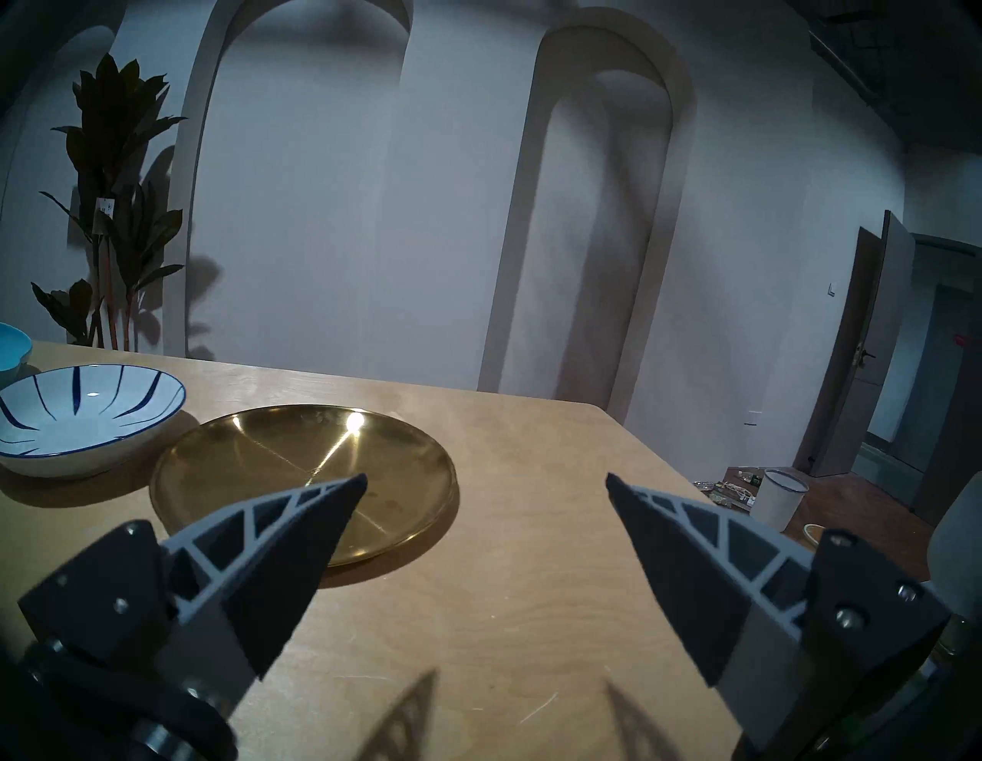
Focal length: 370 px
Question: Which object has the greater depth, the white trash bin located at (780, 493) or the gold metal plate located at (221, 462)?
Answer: The white trash bin.

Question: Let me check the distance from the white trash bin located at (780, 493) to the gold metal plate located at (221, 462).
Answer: 87.8 inches.

